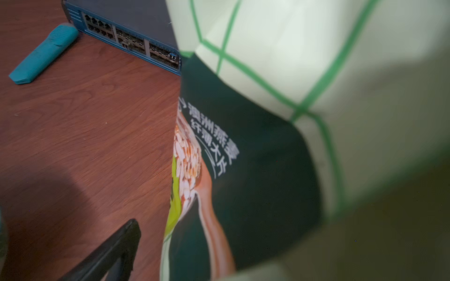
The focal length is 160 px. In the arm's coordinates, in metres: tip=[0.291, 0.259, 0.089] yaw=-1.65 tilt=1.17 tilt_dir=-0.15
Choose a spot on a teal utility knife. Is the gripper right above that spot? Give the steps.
Teal utility knife: pixel (63, 35)
Going straight down, the gripper lands at: (203, 247)
Offset right in the image: about -0.269 m
Offset up in the image: about 0.281 m
Image right, in the arm's axes = (cos(yaw), sin(yaw)) = (cos(-1.65), sin(-1.65)) = (-0.079, -0.997)
Image up, in the arm's axes = (-sin(yaw), cos(yaw)) = (0.997, -0.079)
Move = offset right * image right + offset up * image up = -0.269 * (-0.079, -0.997) + 0.281 * (0.997, -0.079) = (0.301, 0.246) m
Goal = tip + move = (0.291, 0.259) + (0.301, 0.246) = (0.592, 0.505) m
Length of the move = sqrt(0.301^2 + 0.246^2) = 0.389 m
Lined up (within 0.02 m)? 0.389 >= 0.02, so no
